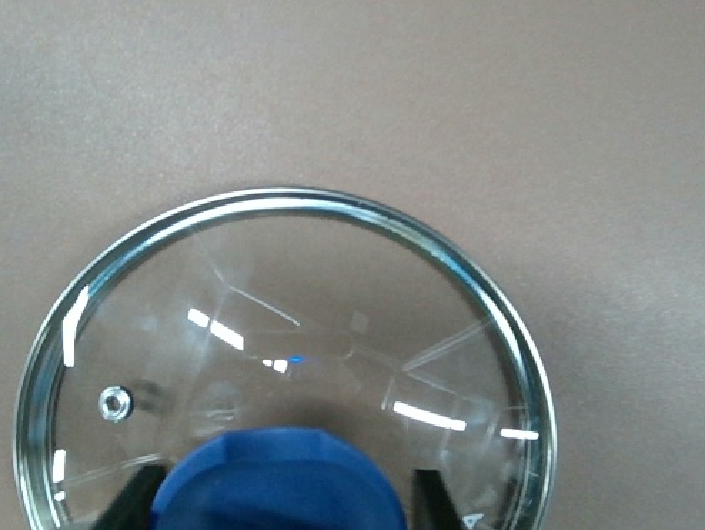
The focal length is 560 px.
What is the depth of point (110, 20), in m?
0.162
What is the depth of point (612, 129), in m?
0.170
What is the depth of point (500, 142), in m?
0.170
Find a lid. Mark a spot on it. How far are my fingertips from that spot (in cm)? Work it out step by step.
Where the fingertips would meet: pixel (289, 512), depth: about 16.4 cm
Lid: pixel (267, 307), depth: about 17.5 cm
Ahead = object depth - fingertip depth = 17.5 - 16.4 = 1.1 cm
Right of the fingertips: about -0.8 cm
Down from the fingertips: about -6.1 cm
Distance = sqrt(ahead^2 + right^2 + down^2) = sqrt(1.1^2 + (-0.8)^2 + (-6.1)^2) = 6.2 cm
